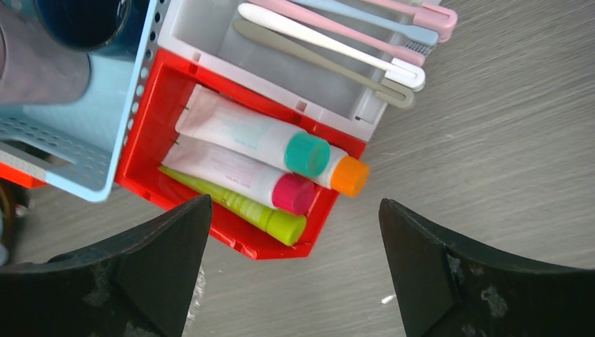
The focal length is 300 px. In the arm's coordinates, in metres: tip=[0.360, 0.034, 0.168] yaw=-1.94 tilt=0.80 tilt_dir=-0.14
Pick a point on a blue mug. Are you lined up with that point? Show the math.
Blue mug: pixel (95, 26)
Spot straight below the gripper: (318, 180)
Offset right in the picture ≈ -0.208 m
Offset up in the picture ≈ 0.131 m
Picture right, in the arm's axes = (cos(yaw), sin(yaw)) = (cos(-1.94), sin(-1.94)) = (-0.361, -0.933)
Picture up, in the arm's axes = (-sin(yaw), cos(yaw)) = (0.933, -0.361)
Move = offset right · picture right + offset up · picture up = -0.208 · (-0.361, -0.933) + 0.131 · (0.933, -0.361) = (0.197, 0.147) m
New position = tip + move = (0.360, 0.034) + (0.197, 0.147) = (0.557, 0.181) m
Length of the move = √(0.197² + 0.147²) = 0.246 m
Lined up (within 0.02 m)? 0.246 ≥ 0.02, so no
